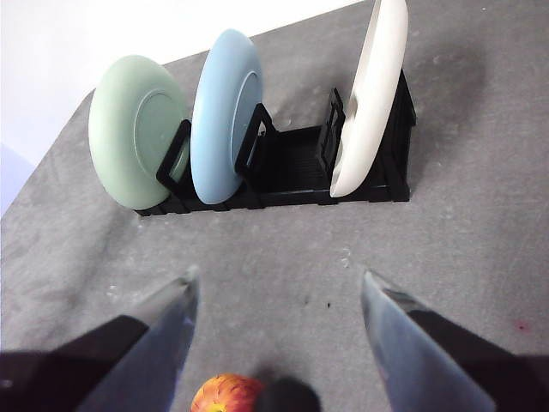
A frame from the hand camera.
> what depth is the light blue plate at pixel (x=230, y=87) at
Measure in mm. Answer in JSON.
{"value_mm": 369}
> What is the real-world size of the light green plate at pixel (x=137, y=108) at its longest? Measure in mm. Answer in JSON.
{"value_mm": 178}
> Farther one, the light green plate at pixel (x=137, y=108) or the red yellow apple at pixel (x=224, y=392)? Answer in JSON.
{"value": "light green plate"}
